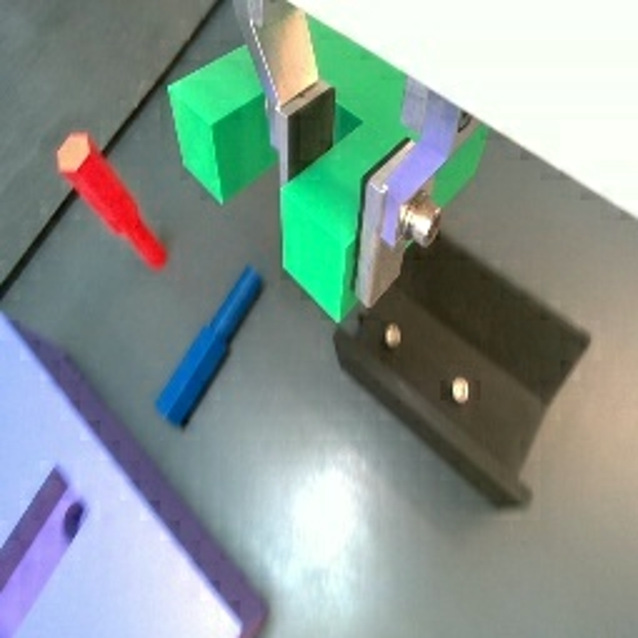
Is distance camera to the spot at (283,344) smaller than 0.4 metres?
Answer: yes
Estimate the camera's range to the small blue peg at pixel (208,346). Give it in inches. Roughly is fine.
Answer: roughly 11 inches
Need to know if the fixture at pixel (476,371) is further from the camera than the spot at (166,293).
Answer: no
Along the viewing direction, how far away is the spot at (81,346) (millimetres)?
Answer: roughly 310 millimetres
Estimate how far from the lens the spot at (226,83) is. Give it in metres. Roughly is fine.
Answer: roughly 0.18 metres
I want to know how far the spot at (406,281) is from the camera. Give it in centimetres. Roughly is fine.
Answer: roughly 27 centimetres
